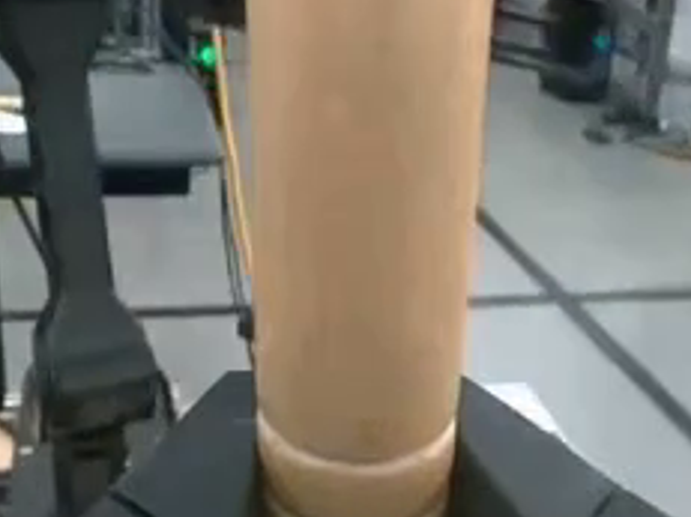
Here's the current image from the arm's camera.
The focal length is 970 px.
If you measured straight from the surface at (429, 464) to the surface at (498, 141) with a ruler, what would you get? The distance is about 485.9 cm.
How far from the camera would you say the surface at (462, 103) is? About 7.2 cm.
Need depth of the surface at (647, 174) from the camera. 444.4 cm from the camera.
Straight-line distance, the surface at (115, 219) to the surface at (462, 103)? I'd say 362.6 cm.
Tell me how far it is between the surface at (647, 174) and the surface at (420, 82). Estimated: 458.4 cm.
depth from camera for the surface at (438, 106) It's about 7.0 cm away.
